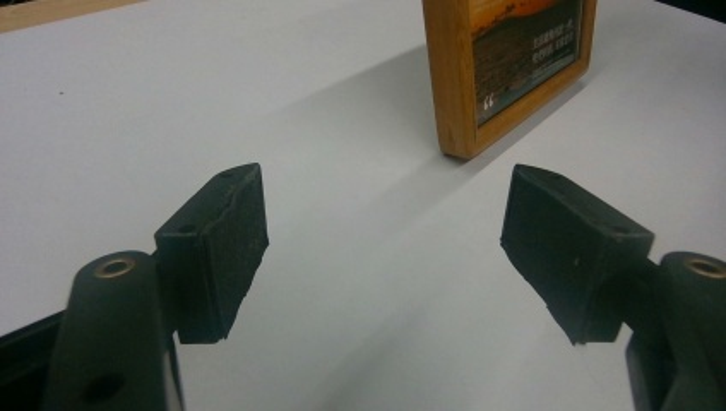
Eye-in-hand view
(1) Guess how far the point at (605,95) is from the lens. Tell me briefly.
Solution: Roughly 294 mm.
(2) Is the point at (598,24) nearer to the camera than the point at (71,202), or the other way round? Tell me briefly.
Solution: The point at (71,202) is nearer the lens.
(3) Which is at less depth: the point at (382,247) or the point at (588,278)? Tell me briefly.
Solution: The nearer one is the point at (588,278).
